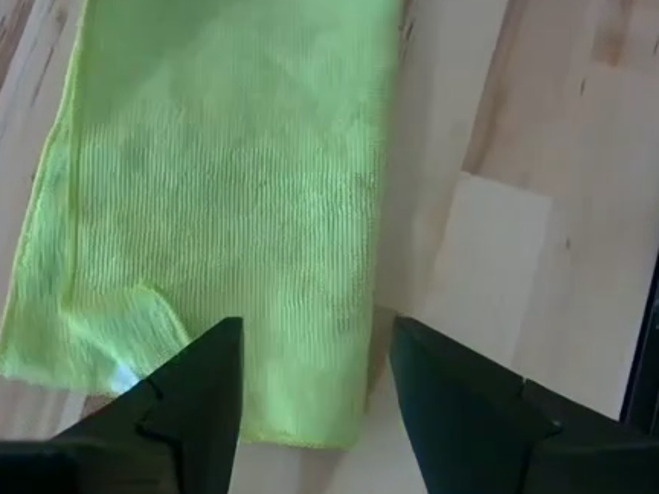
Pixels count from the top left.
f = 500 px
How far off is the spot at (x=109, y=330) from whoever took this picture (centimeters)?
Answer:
Looks like 19.7cm.
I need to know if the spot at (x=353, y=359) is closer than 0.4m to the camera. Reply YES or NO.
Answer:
YES.
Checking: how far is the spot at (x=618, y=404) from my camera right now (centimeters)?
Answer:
It's 23.1cm away.
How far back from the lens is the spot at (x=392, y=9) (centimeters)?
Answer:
Close to 23.0cm.
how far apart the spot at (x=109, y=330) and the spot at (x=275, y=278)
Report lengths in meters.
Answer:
Straight line: 0.073m.
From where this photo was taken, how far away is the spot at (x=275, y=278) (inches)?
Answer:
8.2in or so.
